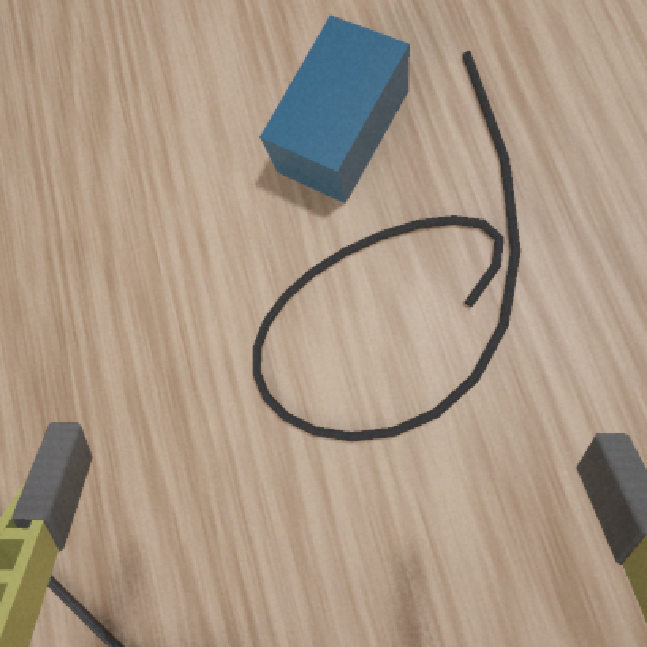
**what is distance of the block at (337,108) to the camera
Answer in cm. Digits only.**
27.7

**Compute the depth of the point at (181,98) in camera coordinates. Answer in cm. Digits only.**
33.7

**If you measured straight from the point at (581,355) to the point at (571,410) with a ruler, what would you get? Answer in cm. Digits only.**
2.7

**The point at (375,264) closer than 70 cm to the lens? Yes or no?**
yes

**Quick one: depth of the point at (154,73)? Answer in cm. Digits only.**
34.3

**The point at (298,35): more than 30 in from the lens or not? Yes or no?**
no

